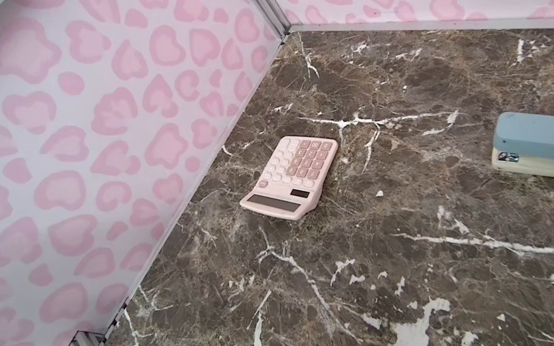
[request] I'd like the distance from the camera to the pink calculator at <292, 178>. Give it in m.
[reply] 0.521
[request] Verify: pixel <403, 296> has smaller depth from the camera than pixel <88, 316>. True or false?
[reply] true
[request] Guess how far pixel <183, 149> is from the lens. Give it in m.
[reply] 0.744
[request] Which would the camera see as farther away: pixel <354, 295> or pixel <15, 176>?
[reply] pixel <15, 176>
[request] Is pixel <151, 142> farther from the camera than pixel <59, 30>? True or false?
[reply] true
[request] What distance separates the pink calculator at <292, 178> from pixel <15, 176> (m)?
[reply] 0.431
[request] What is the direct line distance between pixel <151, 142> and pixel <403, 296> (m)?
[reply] 0.539
